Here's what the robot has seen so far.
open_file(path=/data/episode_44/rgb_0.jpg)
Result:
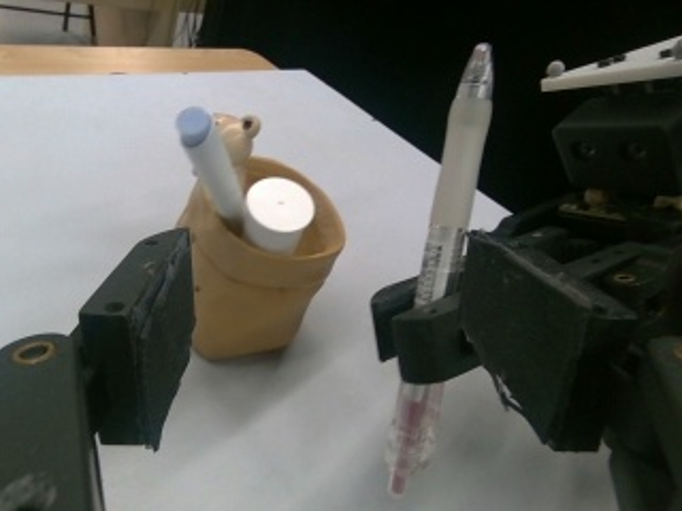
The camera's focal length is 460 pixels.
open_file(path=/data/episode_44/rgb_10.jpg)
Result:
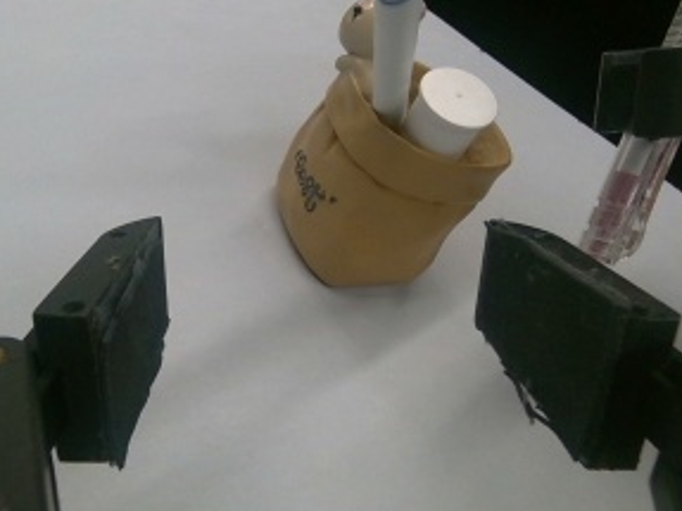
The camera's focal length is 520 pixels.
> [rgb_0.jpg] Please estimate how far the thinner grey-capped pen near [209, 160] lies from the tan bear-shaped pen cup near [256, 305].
The distance from the thinner grey-capped pen near [209, 160] to the tan bear-shaped pen cup near [256, 305] is 75mm.
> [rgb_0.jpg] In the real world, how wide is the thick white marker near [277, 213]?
The true width of the thick white marker near [277, 213] is 24mm.
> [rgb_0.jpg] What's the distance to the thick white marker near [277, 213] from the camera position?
The distance from the camera to the thick white marker near [277, 213] is 176mm.
